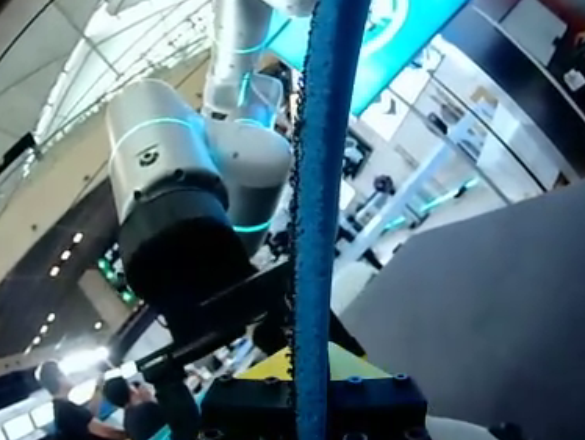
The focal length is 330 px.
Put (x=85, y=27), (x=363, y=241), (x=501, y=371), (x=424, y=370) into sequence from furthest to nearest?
(x=85, y=27), (x=363, y=241), (x=424, y=370), (x=501, y=371)

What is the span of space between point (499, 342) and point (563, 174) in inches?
73.61

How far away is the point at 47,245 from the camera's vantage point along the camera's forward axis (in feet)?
17.917

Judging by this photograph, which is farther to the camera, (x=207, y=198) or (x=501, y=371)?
(x=501, y=371)

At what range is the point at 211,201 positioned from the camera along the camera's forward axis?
0.575 feet

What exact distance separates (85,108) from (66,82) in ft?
2.328

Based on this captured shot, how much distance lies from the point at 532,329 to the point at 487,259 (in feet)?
0.636

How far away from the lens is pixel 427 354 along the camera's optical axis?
33.3 centimetres

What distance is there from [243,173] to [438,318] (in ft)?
0.982

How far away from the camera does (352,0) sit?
0.150 feet

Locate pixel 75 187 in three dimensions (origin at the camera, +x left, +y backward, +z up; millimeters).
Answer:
(3932, -5048, 579)

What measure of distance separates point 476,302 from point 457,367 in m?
0.095

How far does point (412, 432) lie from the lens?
0.065m

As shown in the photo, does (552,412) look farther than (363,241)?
No

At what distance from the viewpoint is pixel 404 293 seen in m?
0.590

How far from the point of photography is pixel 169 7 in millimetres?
4609

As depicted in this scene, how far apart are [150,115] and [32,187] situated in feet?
22.563

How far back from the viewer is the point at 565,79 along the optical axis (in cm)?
121.7

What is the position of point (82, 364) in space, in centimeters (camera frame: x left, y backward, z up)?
(435.4, -531.3, -292.0)

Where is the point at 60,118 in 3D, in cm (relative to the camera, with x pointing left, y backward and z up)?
(445.0, -494.5, 189.7)

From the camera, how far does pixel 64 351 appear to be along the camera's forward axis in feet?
18.414

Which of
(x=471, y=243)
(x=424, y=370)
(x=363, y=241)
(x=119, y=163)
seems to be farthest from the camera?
(x=363, y=241)

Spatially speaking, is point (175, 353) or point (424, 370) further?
point (424, 370)
